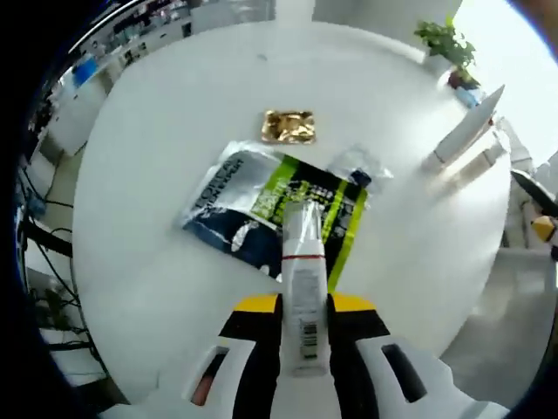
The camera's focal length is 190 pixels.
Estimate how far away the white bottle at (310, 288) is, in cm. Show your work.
Actual size ≈ 2.7 cm
Opposite edges: (282, 288), (327, 288)
Size in the image = 327 − 282 = 45 px
Depth = focal length × actual size ÷ size in the image = 190 × 2.7 ÷ 45 = 11.4 cm
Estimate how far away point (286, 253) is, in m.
0.12
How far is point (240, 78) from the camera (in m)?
0.24
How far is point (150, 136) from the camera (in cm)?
18.3
